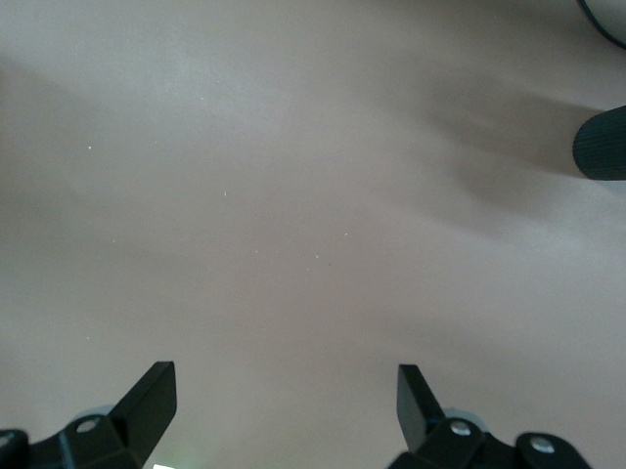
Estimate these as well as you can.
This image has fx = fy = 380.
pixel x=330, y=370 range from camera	24 inches
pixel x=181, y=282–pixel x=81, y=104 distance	12 inches
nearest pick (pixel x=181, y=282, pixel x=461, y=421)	pixel x=461, y=421
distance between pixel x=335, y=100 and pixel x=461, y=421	20 inches
